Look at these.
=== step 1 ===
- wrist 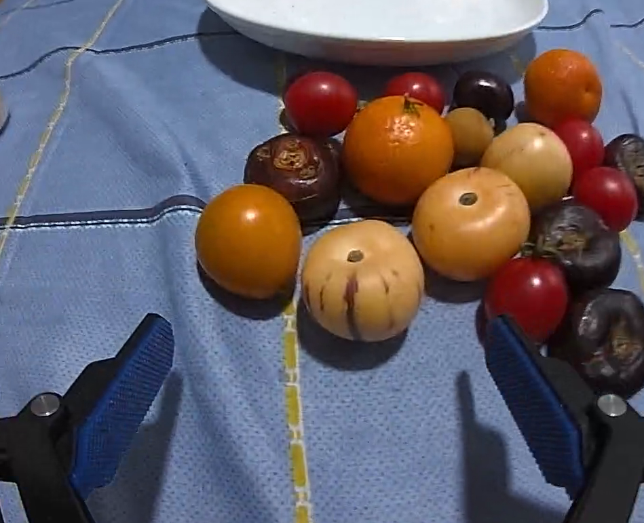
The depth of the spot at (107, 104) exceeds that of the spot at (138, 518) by 108 millimeters.
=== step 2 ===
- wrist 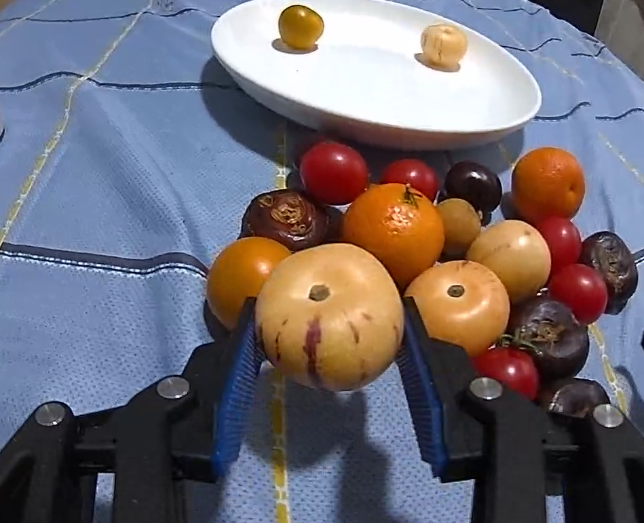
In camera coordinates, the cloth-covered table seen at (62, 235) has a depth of 180 millimeters.
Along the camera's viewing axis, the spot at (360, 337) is 99 millimeters out.
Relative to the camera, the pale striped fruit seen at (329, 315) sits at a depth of 100 millimeters.
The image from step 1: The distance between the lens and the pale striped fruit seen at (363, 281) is 121 millimeters.
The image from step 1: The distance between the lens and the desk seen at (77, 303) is 152 millimeters.
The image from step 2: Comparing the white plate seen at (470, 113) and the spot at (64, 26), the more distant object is the spot at (64, 26).
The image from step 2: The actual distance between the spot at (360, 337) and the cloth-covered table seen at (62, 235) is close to 164 millimeters.
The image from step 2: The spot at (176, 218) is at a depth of 188 millimeters.
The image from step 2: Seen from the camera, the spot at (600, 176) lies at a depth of 263 millimeters.
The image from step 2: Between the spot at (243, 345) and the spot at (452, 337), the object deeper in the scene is the spot at (452, 337).
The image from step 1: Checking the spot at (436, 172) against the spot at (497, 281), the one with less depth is the spot at (497, 281).
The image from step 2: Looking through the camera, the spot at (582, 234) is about 224 millimeters away.
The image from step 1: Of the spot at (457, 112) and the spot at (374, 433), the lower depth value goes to the spot at (374, 433).
